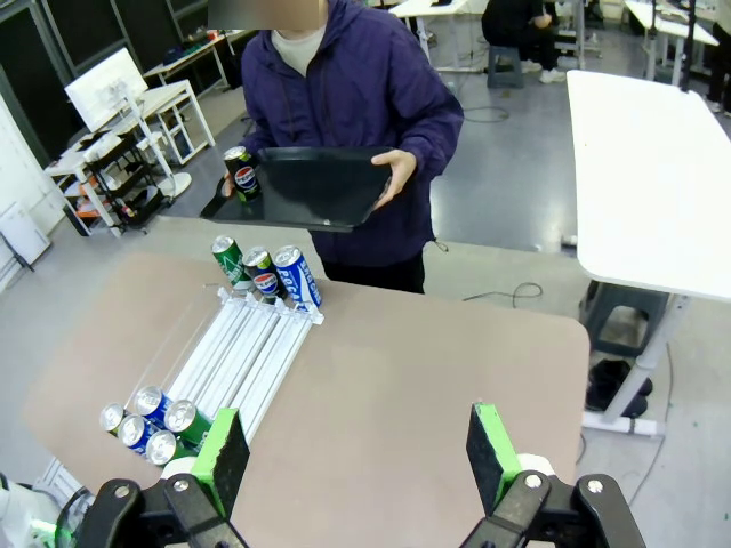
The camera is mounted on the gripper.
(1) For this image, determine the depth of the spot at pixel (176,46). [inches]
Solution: It's roughly 161.6 inches from the lens.
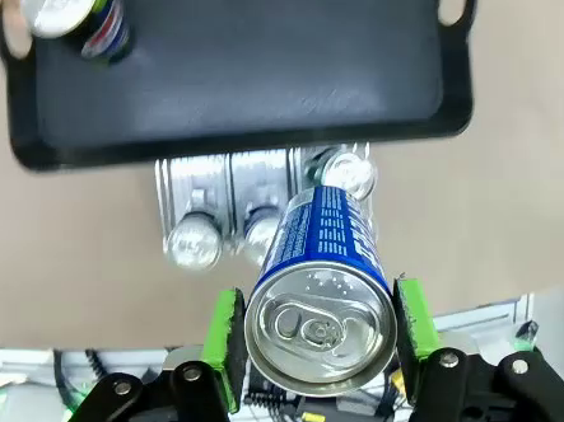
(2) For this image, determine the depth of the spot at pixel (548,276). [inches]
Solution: It's roughly 24.6 inches from the lens.
